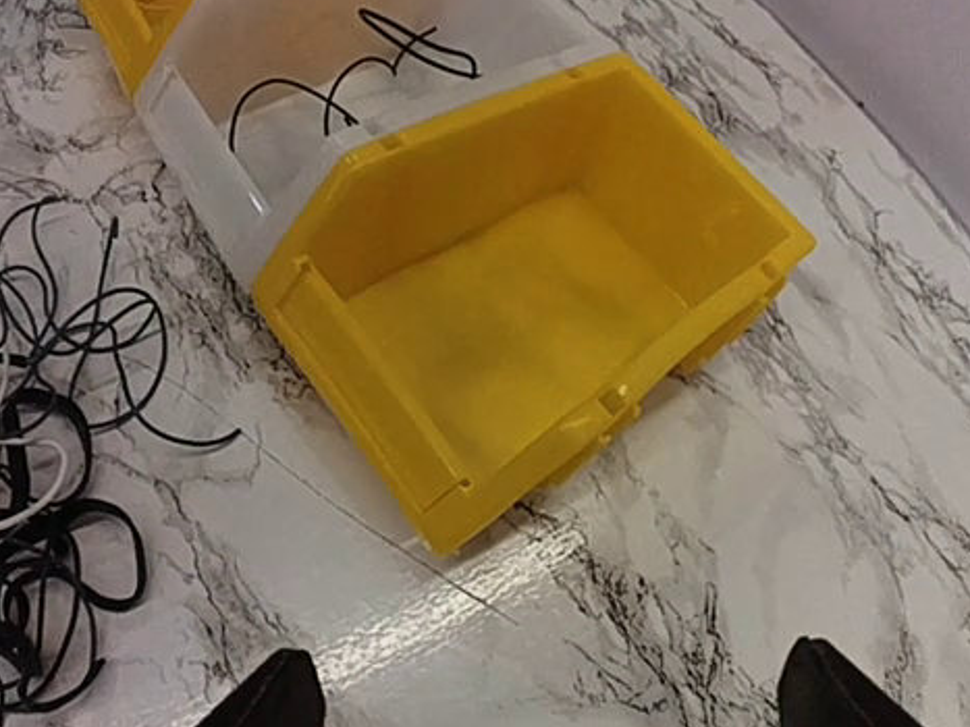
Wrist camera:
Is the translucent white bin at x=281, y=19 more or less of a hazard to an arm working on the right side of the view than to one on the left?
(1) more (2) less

2

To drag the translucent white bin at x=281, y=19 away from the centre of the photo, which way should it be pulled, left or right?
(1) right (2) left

2

